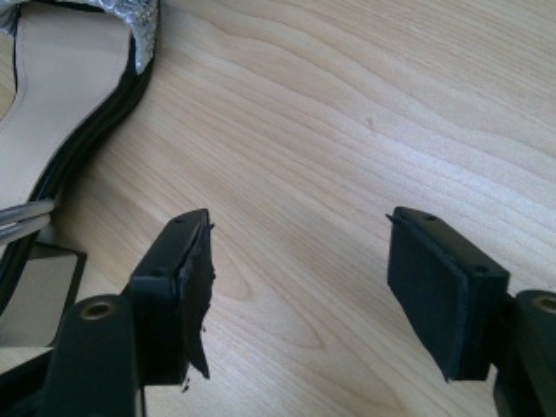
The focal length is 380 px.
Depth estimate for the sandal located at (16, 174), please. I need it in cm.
about 16.3 cm
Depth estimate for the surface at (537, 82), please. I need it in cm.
about 17.9 cm
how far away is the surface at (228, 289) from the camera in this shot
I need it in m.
about 0.179 m
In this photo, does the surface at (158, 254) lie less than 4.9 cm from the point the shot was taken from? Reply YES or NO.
NO
